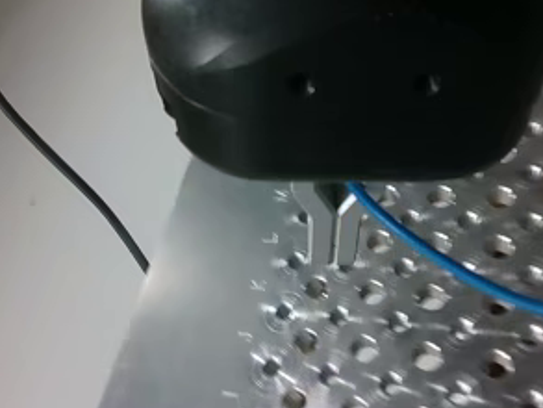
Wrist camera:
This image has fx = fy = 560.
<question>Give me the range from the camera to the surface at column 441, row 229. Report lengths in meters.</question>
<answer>0.197 m.</answer>
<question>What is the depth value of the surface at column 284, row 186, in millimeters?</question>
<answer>233 mm.</answer>
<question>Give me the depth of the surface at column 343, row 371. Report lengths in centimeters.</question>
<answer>18.1 cm.</answer>
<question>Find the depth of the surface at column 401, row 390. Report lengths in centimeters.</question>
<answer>17.1 cm.</answer>
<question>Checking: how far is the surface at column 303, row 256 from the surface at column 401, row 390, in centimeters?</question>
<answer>6.1 cm.</answer>
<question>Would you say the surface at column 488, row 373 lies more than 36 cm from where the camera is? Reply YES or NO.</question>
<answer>NO.</answer>
